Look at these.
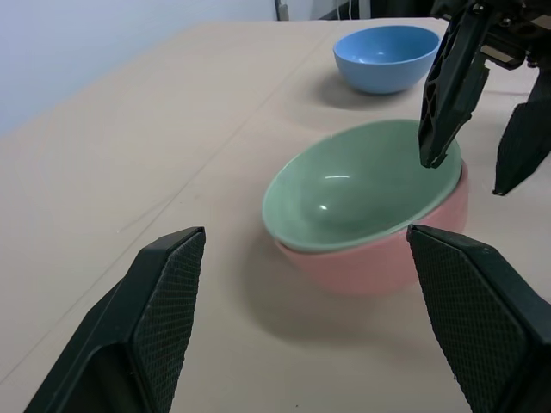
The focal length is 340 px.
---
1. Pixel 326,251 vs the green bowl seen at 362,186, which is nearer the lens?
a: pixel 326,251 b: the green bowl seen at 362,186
a: pixel 326,251
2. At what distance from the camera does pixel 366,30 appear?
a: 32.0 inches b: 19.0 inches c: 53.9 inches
b: 19.0 inches
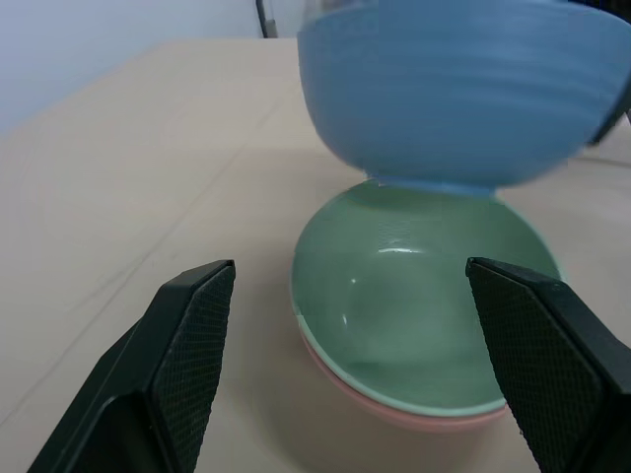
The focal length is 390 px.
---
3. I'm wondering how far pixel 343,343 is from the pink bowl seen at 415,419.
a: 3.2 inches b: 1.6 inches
a: 3.2 inches
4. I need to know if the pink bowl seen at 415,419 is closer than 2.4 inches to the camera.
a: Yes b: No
b: No
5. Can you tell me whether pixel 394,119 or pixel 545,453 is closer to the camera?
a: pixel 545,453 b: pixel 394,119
a: pixel 545,453
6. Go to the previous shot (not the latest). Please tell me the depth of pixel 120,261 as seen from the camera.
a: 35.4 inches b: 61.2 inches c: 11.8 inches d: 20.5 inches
c: 11.8 inches
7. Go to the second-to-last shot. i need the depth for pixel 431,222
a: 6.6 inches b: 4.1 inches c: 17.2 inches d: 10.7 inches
a: 6.6 inches
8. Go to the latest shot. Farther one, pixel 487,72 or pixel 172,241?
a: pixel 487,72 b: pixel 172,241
b: pixel 172,241
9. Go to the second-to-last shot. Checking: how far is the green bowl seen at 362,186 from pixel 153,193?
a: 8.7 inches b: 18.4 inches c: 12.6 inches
a: 8.7 inches
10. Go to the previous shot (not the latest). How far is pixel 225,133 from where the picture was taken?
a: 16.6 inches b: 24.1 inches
a: 16.6 inches
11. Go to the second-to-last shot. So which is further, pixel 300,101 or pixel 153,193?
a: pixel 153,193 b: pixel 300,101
b: pixel 300,101
